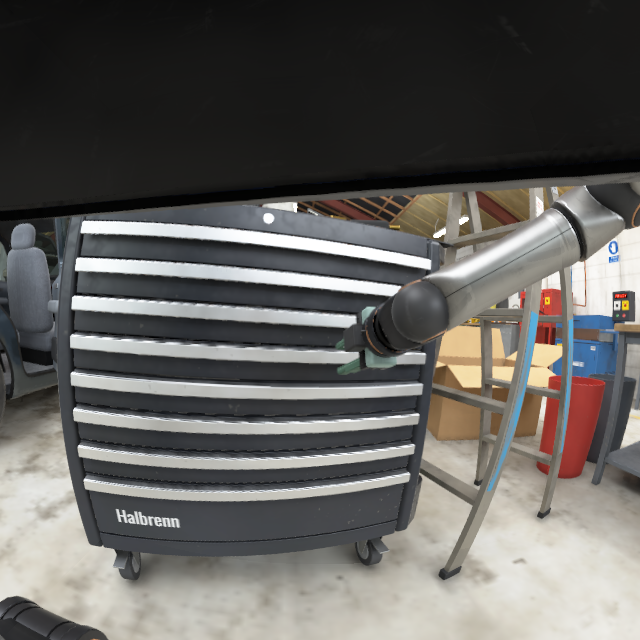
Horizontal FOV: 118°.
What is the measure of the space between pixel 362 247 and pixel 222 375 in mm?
372

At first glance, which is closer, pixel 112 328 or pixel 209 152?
pixel 209 152

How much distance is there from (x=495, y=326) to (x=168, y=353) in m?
5.70

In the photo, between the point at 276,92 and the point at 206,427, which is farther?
the point at 206,427

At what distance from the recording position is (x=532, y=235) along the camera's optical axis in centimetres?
25.4

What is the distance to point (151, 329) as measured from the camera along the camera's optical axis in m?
0.52

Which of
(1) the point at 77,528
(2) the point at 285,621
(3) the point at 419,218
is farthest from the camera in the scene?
(3) the point at 419,218

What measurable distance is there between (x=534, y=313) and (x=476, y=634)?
84.3 cm

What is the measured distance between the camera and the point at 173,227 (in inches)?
19.72

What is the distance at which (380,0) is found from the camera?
0.06 metres

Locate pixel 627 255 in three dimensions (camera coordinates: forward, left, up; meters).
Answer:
(2.618, -4.078, 0.855)

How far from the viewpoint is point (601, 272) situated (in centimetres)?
312.6

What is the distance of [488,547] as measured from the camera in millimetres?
738

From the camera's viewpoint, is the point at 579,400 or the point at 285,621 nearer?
the point at 285,621

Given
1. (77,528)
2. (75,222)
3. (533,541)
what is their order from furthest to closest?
(533,541), (77,528), (75,222)

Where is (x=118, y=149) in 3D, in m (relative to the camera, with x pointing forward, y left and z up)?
(0.094, 0.082, 0.069)

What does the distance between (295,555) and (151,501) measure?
50.7 centimetres

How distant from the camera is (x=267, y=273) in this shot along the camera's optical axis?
1.827 ft

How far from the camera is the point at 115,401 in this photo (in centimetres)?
49.1

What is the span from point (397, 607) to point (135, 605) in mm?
658

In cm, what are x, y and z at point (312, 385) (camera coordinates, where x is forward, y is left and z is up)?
(59.6, 1.5, -12.7)

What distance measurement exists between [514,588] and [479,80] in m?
1.07

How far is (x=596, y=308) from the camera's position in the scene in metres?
3.23
